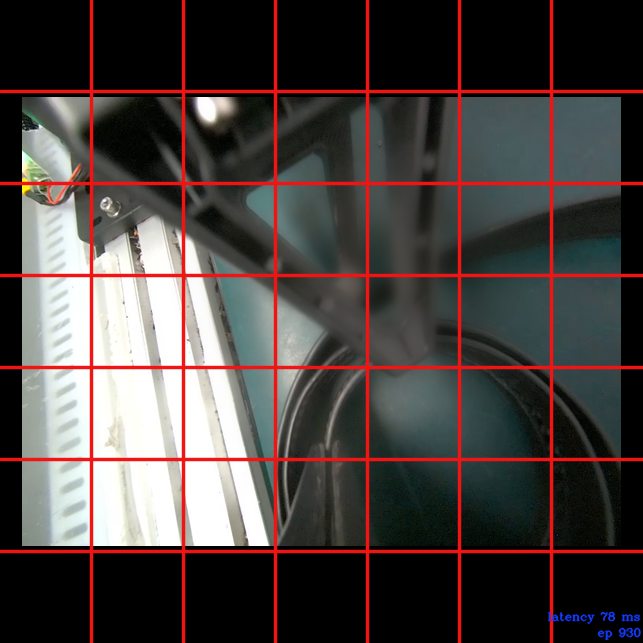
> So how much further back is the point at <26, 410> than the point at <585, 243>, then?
Approximately 2.0 in.
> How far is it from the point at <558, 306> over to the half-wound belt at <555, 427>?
Roughly 2.0 in in a straight line.
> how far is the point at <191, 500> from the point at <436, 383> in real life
Around 5.5 in.
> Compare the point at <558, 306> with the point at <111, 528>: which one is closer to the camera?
The point at <558, 306> is the nearer one.
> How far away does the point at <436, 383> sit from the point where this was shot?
About 4.8 in from the camera.
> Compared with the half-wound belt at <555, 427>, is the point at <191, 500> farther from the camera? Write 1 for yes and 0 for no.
1
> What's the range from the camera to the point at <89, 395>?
6.3 in or so.
